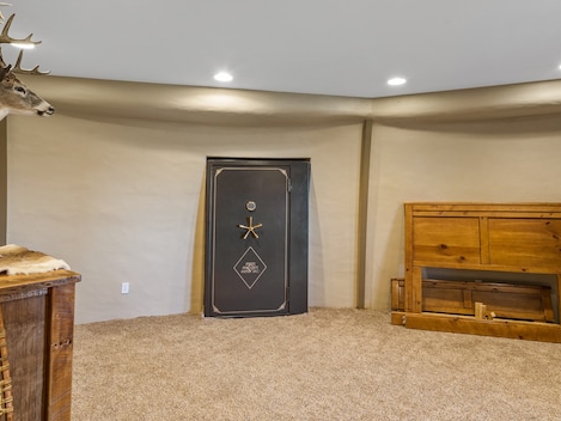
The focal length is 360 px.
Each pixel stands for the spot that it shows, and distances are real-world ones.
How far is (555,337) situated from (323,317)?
7.27 feet

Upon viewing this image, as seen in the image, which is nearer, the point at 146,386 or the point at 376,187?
the point at 146,386

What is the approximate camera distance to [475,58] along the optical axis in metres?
3.00

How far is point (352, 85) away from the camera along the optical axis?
374 centimetres

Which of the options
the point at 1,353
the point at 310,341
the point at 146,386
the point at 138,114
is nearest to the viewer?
the point at 1,353

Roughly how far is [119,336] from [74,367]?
680mm

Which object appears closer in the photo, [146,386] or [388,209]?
[146,386]

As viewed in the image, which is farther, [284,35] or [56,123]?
[56,123]

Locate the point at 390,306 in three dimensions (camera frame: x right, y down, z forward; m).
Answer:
(1.32, 1.15, 4.28)

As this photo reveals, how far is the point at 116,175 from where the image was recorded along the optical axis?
13.2 ft

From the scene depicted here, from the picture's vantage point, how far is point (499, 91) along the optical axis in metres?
3.64

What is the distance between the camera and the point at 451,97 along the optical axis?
3.82m

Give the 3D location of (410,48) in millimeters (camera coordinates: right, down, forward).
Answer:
(1044, -1294, 2854)

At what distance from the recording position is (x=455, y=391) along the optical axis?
2404 millimetres

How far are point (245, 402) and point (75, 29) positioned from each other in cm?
284

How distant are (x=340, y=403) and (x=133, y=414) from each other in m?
1.24

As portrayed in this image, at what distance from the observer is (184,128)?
421cm

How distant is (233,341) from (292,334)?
58cm

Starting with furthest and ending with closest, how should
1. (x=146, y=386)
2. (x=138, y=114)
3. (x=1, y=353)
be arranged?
1. (x=138, y=114)
2. (x=146, y=386)
3. (x=1, y=353)

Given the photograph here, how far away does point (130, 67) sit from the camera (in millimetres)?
3367

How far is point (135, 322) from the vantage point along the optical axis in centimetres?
386

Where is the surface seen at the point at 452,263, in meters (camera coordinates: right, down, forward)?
(1.83, 0.57, 3.78)

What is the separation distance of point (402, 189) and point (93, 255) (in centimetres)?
354
